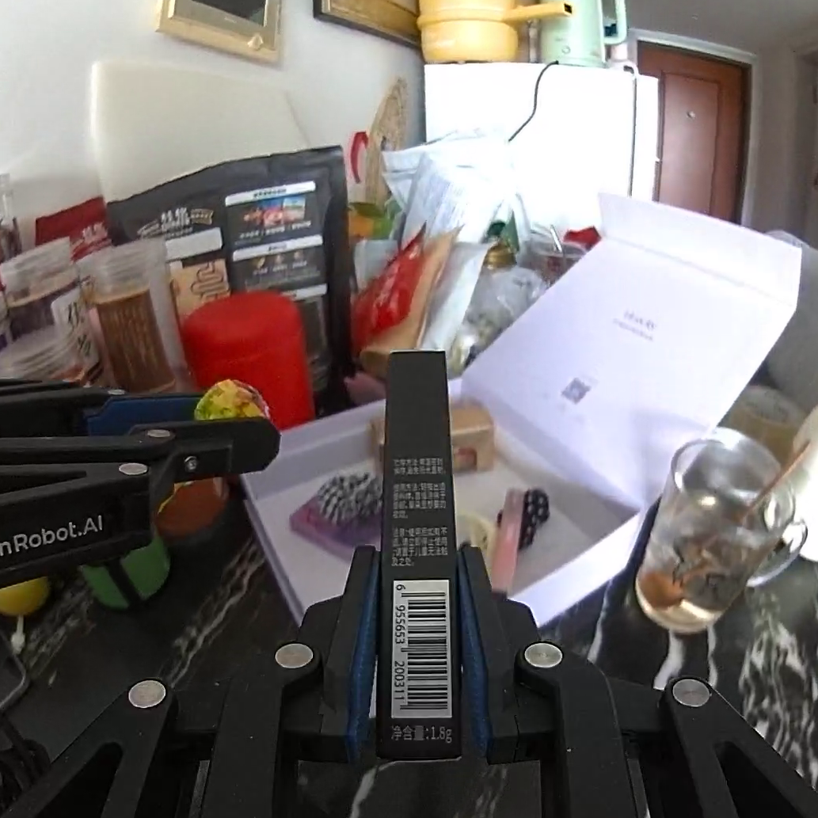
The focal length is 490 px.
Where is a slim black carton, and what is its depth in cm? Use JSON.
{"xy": [421, 708], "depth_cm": 8.9}
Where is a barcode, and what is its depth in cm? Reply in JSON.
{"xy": [421, 604], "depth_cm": 10.3}
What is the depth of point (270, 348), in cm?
35.7
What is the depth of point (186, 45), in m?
0.401
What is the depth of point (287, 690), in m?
0.069
